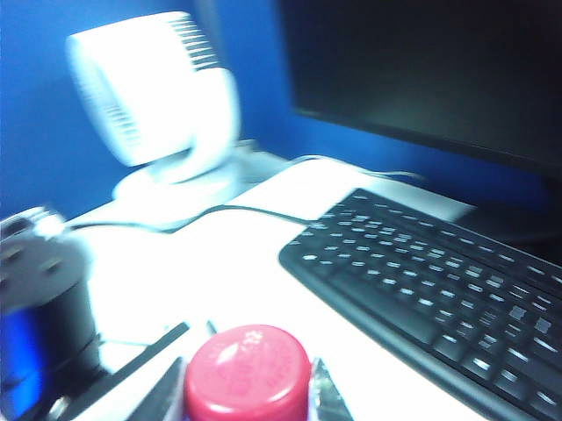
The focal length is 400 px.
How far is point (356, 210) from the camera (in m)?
0.469
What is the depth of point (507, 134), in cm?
30.5
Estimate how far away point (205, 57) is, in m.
0.575
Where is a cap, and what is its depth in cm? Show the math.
Pixel: (247, 374)
Edge pixels: (186, 372), (311, 372)
Size in pixels = 311 - 186 = 125 px
Physical size ≈ 2.8 cm
Depth = focal length * physical size / size in pixels = 400 * 2.8 / 125 = 9.0 cm
